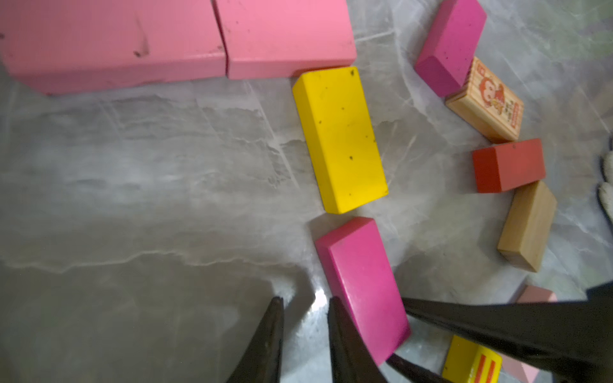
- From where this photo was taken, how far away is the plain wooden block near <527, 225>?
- 0.155 m
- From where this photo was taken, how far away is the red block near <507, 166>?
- 0.146 m
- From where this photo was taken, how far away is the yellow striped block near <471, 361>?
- 0.128 m
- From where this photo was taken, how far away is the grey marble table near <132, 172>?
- 0.081 m
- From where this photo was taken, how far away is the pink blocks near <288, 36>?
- 0.090 m
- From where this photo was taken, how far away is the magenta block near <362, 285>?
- 0.098 m
